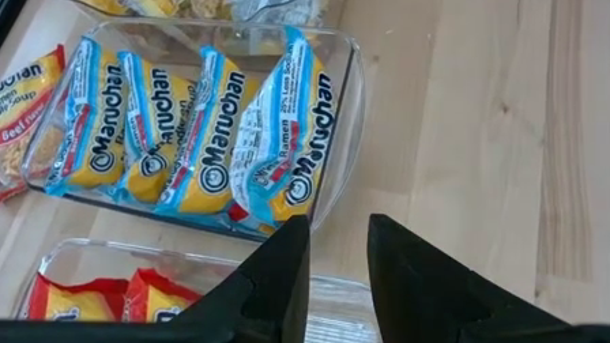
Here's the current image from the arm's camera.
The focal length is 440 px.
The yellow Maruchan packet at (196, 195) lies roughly 20.9 centimetres from the fingertips.
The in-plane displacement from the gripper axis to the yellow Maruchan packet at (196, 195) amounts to 7.9 centimetres left and 7.5 centimetres down.
